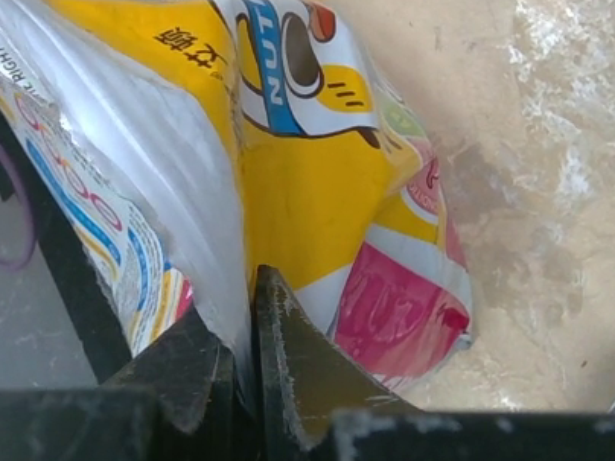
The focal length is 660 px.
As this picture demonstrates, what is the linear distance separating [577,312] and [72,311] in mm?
354

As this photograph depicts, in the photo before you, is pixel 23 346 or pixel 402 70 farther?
pixel 23 346

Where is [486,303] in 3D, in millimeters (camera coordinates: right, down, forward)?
(94, 38, 360)

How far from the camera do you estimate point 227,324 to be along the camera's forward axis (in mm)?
102

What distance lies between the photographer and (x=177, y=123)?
11.5cm

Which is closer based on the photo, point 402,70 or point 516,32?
point 516,32

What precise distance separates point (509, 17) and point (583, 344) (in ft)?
0.556

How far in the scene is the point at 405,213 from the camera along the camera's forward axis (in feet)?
0.657

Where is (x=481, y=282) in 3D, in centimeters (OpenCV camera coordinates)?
(9.2, 2.7, 36.1)

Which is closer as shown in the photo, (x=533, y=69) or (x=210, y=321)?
(x=210, y=321)

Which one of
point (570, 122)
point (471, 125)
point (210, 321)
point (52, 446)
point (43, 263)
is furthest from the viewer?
point (43, 263)

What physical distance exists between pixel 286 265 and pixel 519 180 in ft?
0.756

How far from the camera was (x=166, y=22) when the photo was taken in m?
0.135

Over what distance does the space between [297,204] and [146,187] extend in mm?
56

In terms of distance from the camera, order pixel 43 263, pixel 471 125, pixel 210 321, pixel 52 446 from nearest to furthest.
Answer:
pixel 52 446, pixel 210 321, pixel 471 125, pixel 43 263

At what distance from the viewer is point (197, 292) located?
0.104 metres

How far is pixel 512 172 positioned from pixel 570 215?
0.035 metres

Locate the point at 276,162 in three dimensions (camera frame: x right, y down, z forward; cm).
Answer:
(-0.8, -1.6, 15.8)

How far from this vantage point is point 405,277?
20.2 cm

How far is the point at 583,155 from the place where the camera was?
33.4 centimetres

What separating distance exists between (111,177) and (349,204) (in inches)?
2.95

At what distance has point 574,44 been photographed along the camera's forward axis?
1.088 feet

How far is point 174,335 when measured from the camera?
0.099 meters
